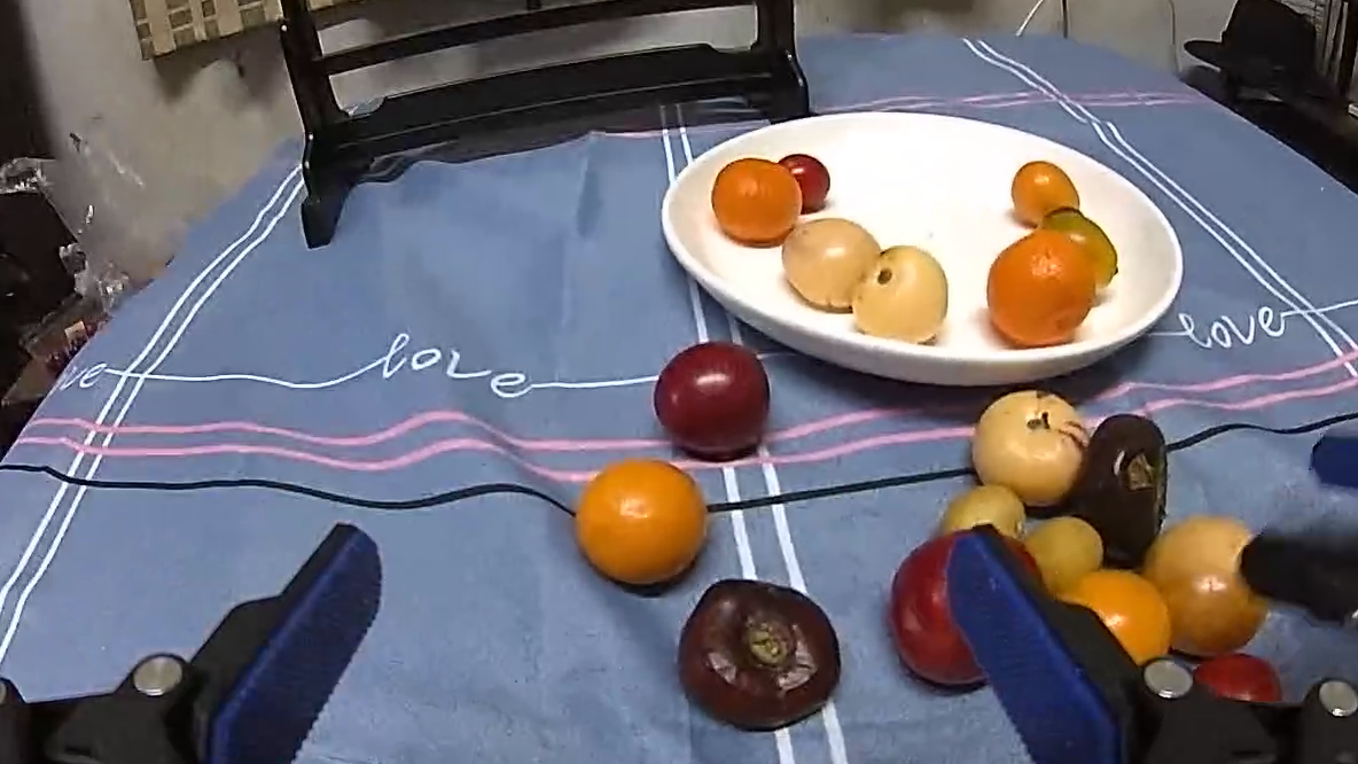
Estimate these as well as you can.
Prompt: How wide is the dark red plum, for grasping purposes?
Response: 1.5 inches

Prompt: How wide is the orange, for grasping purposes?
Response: 1.5 inches

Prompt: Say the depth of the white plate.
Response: 8.8 inches

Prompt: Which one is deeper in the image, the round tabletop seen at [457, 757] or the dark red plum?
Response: the dark red plum

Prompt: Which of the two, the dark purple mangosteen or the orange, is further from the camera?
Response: the orange

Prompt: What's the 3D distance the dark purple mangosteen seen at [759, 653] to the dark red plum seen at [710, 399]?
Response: 3.5 inches

